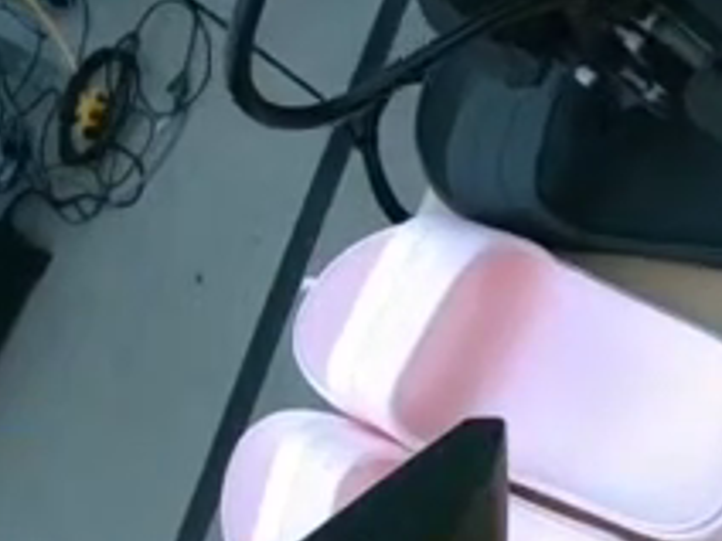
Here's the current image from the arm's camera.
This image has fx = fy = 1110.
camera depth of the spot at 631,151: 43 centimeters
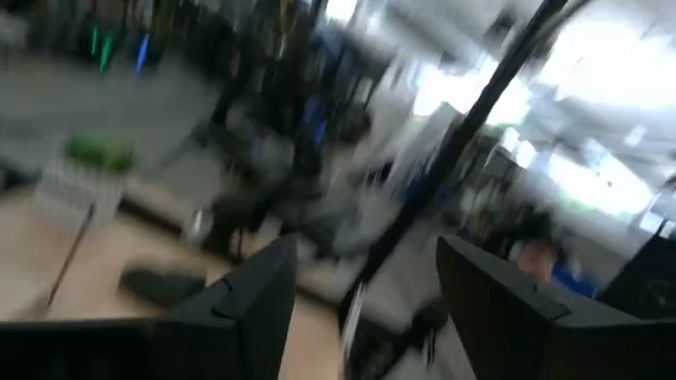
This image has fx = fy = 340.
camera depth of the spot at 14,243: 53 centimeters
